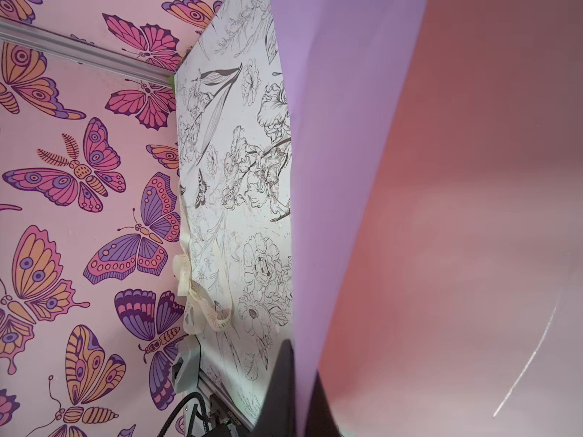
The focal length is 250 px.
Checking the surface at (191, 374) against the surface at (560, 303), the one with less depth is the surface at (560, 303).
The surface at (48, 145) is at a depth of 54.3 cm.
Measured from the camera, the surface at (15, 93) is 51.2 cm away.
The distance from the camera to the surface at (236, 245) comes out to 44.5 cm.
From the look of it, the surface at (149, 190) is 67.3 cm from the camera.
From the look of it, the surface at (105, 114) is 61.2 cm from the camera.
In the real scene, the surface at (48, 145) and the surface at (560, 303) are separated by 82.7 cm, point to point.
